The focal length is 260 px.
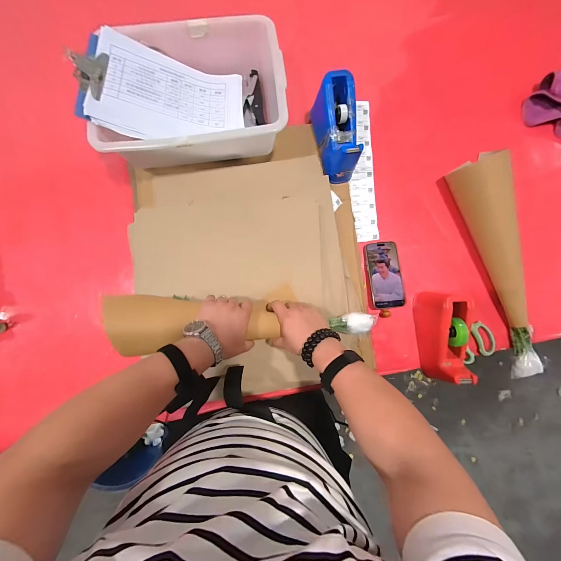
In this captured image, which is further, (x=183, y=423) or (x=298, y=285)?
(x=298, y=285)

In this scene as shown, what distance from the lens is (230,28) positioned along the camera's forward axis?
0.584 metres

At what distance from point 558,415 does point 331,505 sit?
2.002 m

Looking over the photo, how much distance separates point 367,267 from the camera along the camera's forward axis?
0.628 m

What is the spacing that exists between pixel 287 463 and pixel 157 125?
0.660 m

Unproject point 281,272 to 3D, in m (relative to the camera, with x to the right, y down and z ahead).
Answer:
(0.002, -0.018, 0.589)

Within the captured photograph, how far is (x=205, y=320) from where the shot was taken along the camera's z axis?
42.8cm

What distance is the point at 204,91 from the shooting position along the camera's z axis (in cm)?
60.8

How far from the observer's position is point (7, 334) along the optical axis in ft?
2.017

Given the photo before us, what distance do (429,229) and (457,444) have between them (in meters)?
1.387

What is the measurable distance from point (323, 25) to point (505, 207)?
85.5cm

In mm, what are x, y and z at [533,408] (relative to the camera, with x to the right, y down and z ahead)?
(1422, 718, 1436)

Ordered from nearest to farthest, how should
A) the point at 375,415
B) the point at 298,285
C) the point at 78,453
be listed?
the point at 78,453
the point at 375,415
the point at 298,285

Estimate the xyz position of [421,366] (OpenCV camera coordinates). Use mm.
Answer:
(344, 208, 622)

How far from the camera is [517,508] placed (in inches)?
52.18

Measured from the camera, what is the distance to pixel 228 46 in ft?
1.992

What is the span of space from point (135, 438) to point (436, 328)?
0.584m

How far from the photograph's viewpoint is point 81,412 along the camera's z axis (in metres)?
0.278

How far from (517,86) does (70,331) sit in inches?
55.02

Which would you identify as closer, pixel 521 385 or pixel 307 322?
pixel 307 322

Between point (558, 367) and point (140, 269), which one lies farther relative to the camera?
point (558, 367)

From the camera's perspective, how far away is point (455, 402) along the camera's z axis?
4.667 ft

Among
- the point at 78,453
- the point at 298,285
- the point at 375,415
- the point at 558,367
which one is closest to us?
the point at 78,453
